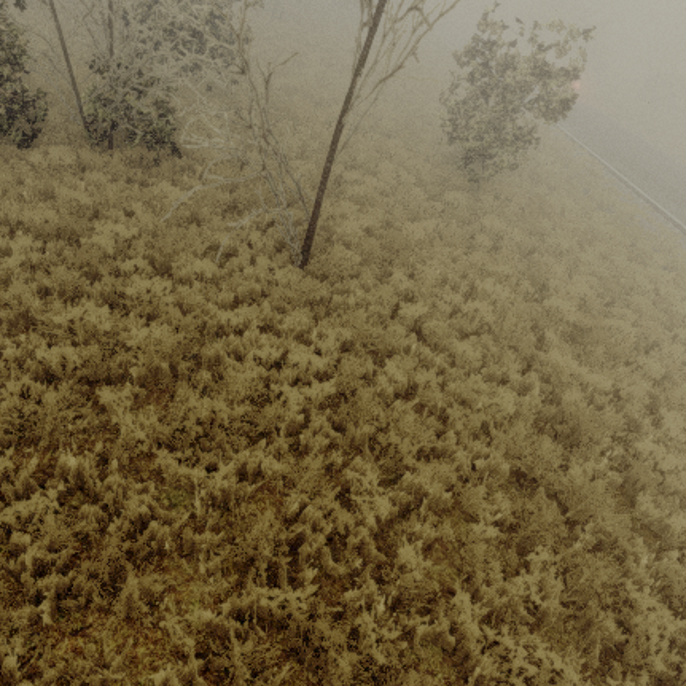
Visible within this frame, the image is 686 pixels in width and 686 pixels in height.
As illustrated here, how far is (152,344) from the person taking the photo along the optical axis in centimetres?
664

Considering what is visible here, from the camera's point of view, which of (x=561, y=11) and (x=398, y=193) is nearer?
(x=398, y=193)

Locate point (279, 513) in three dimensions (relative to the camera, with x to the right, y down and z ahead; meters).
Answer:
(-0.71, 1.86, 5.95)

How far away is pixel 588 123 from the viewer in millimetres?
28087

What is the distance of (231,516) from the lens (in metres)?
5.78

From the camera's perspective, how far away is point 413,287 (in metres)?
9.64

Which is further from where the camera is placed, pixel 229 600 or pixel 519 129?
pixel 519 129

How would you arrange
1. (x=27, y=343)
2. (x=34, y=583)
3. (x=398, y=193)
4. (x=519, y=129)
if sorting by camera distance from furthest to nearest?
(x=519, y=129)
(x=398, y=193)
(x=27, y=343)
(x=34, y=583)

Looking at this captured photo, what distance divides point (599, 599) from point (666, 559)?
1041 millimetres

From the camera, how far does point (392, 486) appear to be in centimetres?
644

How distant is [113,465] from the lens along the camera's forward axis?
17.9ft

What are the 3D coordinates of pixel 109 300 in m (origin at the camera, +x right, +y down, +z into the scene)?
(-3.48, -0.68, 7.60)

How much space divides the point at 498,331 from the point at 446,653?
5.46m

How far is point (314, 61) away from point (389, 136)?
6613mm

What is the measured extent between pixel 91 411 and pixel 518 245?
10.4 meters

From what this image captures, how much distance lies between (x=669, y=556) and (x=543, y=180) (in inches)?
546

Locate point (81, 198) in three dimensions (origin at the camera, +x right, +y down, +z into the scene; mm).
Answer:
(-4594, -2581, 8782)

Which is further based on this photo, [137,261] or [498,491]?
[137,261]

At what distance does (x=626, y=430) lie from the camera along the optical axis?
8.68 m

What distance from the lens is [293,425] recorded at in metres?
6.77

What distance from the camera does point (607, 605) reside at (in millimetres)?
6197

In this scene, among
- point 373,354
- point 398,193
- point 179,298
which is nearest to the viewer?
point 179,298

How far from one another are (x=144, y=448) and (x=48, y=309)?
2322 mm
